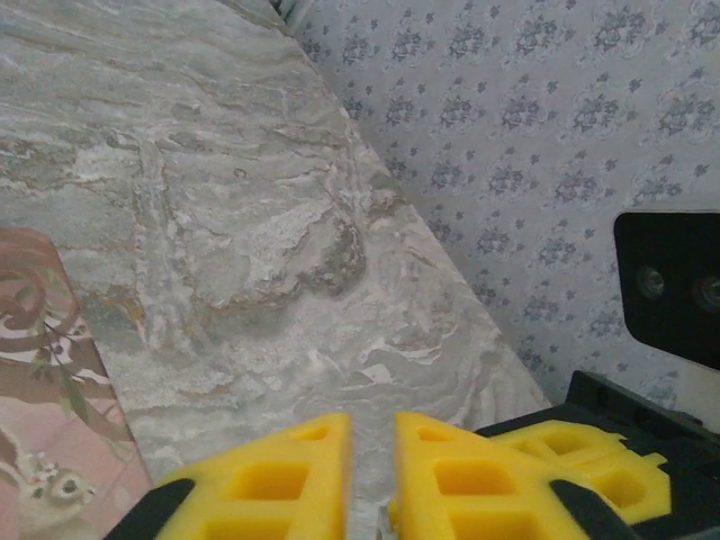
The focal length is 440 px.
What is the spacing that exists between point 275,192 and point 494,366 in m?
0.328

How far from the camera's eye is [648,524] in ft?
0.277

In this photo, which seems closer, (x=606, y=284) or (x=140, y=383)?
(x=140, y=383)

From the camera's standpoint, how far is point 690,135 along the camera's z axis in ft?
1.517

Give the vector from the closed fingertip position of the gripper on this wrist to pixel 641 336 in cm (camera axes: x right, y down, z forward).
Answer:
(8.3, -1.5, 4.0)

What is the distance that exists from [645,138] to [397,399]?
39.5 cm

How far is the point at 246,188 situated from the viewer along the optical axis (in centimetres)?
42.7

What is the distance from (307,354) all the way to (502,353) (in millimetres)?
290

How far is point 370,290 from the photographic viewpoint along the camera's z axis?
464mm

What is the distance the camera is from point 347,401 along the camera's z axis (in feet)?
1.247

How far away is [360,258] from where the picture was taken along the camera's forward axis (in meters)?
0.481

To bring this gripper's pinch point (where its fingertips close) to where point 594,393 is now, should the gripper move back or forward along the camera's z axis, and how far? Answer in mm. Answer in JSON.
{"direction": "forward", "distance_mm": 54}

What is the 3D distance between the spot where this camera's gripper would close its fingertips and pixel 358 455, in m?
0.291

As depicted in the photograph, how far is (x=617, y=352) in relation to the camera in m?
0.575

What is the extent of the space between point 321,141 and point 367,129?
165mm

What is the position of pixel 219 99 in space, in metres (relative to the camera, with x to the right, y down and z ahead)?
(-0.154, -0.181, 0.464)

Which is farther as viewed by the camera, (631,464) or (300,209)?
(300,209)

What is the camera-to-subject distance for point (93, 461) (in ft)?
0.592

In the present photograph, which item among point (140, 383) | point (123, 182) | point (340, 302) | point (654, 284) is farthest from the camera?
point (340, 302)

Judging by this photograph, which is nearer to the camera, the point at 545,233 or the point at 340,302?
the point at 340,302

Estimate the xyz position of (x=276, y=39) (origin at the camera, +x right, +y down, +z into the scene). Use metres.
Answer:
(-0.120, -0.310, 0.589)

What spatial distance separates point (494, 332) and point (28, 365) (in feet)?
1.641

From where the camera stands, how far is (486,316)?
22.85 inches

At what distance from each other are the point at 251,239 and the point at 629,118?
0.432 meters

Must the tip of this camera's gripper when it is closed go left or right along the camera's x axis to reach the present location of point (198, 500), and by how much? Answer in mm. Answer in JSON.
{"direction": "left", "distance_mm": 24}

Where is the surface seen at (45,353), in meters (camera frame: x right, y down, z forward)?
(-0.138, 0.036, 0.188)

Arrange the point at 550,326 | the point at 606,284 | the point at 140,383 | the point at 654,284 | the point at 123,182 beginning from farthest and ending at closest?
the point at 550,326 → the point at 606,284 → the point at 123,182 → the point at 140,383 → the point at 654,284
